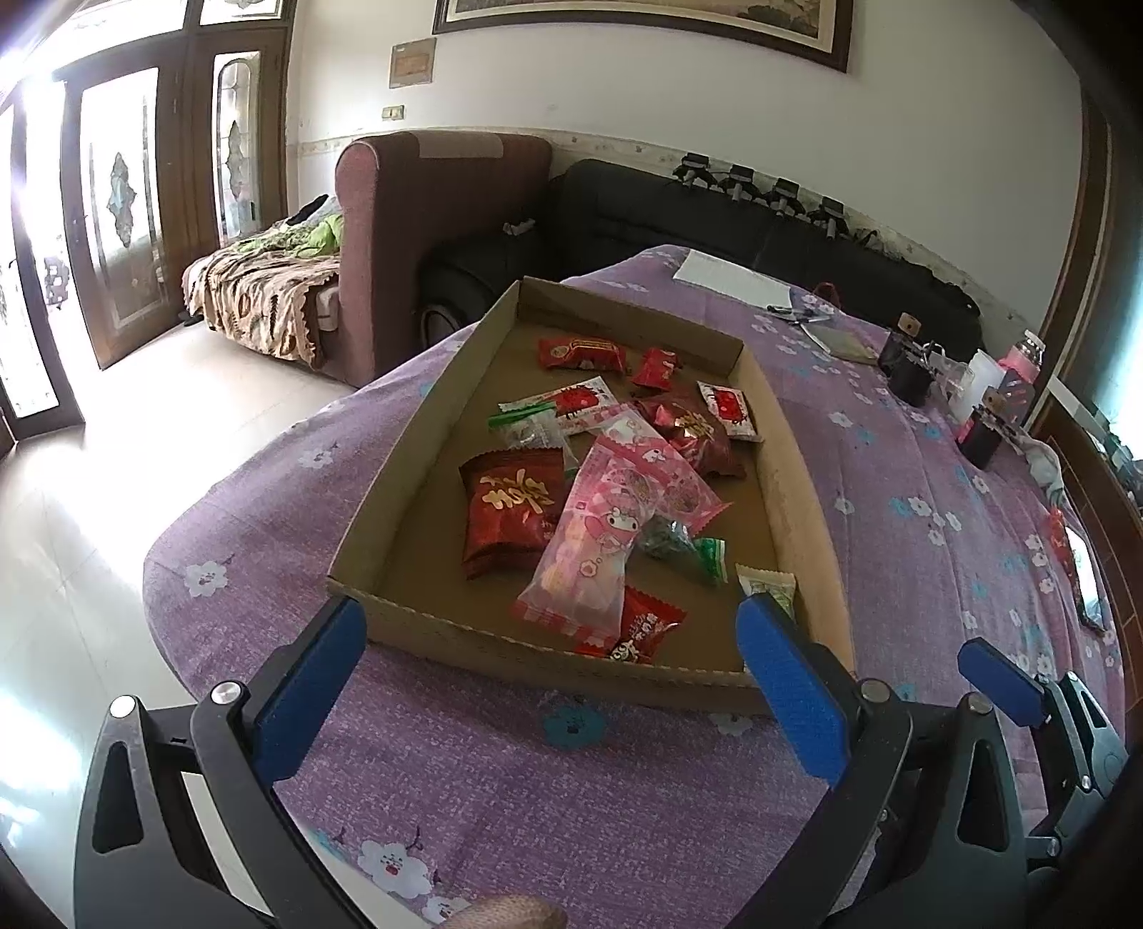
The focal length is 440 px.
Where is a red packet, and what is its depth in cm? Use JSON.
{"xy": [557, 353], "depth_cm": 30.2}
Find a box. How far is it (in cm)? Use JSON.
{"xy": [398, 556], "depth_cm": 17.5}
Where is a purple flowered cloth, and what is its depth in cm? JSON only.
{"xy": [458, 785], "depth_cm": 11.3}
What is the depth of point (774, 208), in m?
1.227
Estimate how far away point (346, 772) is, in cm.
10.8
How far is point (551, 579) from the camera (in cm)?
15.6
